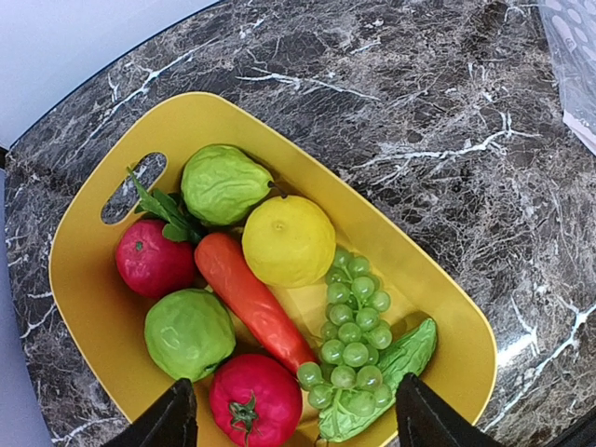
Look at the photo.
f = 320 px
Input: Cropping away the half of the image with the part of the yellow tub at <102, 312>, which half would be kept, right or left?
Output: right
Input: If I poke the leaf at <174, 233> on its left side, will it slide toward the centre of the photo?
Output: yes
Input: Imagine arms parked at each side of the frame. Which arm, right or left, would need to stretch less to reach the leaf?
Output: left
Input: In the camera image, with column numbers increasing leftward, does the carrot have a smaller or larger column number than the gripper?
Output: larger
